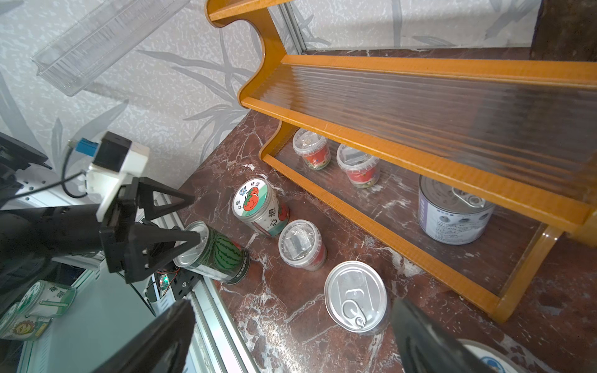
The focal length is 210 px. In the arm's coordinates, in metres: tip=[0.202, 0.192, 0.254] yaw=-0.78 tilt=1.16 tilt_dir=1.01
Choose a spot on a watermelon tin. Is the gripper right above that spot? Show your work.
Watermelon tin: pixel (222, 255)
Going straight down, the gripper lands at: (376, 341)
Offset right in the image ≈ -0.219 m
Offset up in the image ≈ 0.116 m
Image right, in the arm's axes = (cos(yaw), sin(yaw)) = (cos(-0.78), sin(-0.78)) = (0.711, -0.703)
Image up, in the arm's axes = (-sin(yaw), cos(yaw)) = (0.703, 0.711)
Move = offset right × image right + offset up × image up = -0.219 × (0.711, -0.703) + 0.116 × (0.703, 0.711) = (-0.074, 0.236) m
Goal = tip + move = (0.202, 0.192) + (-0.074, 0.236) = (0.128, 0.428) m
Length of the move = √((-0.074)² + 0.236²) = 0.247 m
Lined up (within 0.02 m)? 0.247 ≥ 0.02, so no
